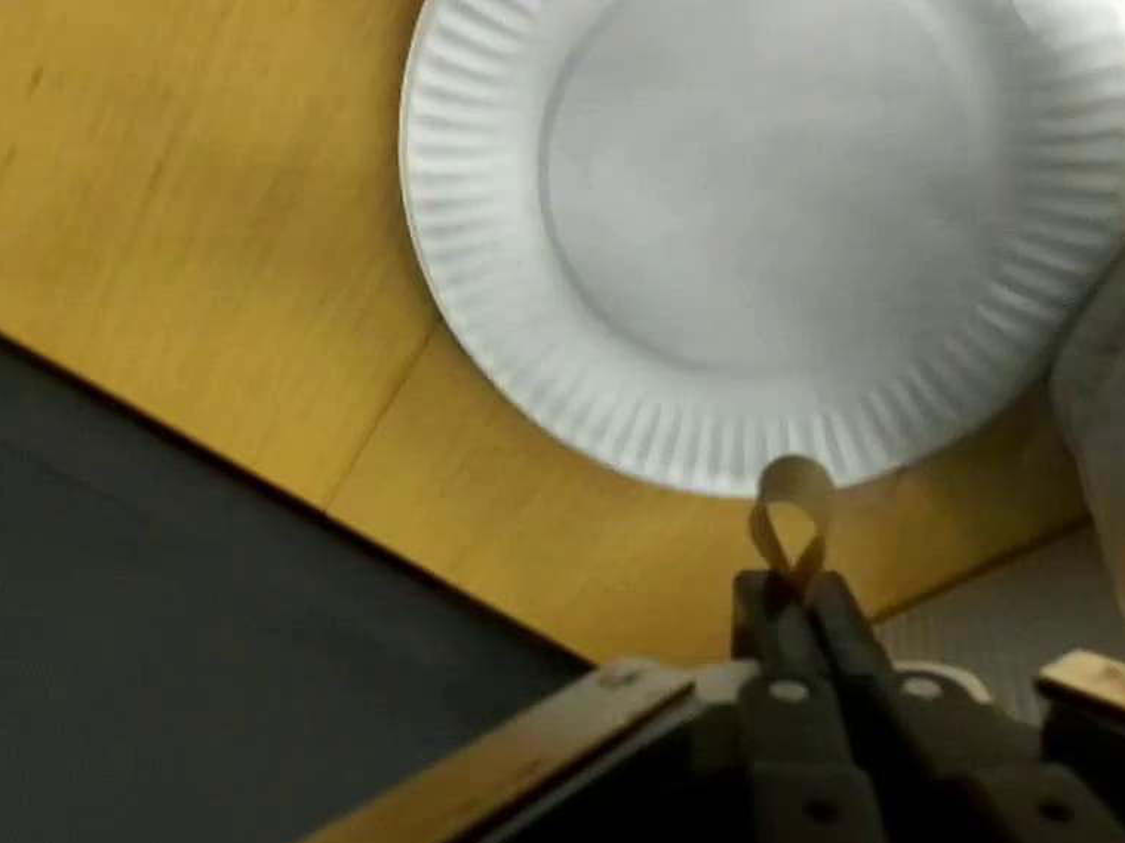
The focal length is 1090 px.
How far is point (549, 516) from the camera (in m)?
0.440
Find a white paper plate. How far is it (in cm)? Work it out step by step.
Pixel: (772, 205)
Edge pixels: (415, 247), (1118, 247)
Size in the image = 1118 - 415 = 703 px
Actual size ~ 22.3 cm
Distance from the camera = focal length * actual size / size in the image = 1090 * 22.3 / 703 = 34.6 cm
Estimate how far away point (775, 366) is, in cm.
38.2
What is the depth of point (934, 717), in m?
0.123
